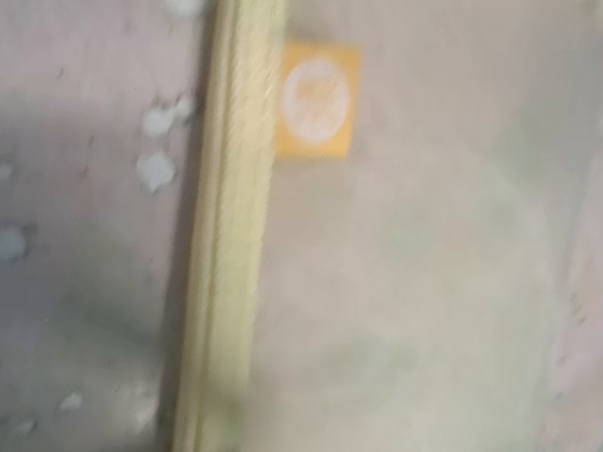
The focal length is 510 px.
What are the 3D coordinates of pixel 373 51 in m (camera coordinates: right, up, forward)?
(0.014, 0.036, 0.125)

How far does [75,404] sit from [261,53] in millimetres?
76

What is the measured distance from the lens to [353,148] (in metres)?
0.13

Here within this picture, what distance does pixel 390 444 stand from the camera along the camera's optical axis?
0.15m

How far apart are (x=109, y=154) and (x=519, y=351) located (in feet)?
0.44

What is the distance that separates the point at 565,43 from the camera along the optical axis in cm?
16.5

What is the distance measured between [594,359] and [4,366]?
0.18m

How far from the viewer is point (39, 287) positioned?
0.284 ft

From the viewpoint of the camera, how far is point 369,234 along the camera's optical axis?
132 mm

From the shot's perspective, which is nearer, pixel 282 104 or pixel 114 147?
pixel 114 147

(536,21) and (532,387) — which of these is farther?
(532,387)

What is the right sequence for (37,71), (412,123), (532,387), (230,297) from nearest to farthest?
(37,71), (230,297), (412,123), (532,387)

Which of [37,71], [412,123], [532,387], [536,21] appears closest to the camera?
[37,71]

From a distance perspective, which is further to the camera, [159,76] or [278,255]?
[278,255]

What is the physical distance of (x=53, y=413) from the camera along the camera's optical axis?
9.0cm

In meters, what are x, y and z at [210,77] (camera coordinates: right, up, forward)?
(-0.019, 0.027, 0.103)

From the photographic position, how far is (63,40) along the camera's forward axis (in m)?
0.09

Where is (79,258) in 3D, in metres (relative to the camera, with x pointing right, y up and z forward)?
(-0.042, -0.006, 0.091)

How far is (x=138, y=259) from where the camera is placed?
9.8cm

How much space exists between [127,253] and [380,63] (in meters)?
0.07

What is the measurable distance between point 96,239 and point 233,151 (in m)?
0.03

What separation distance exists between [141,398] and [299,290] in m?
0.04

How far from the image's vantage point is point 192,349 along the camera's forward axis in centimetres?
10.7
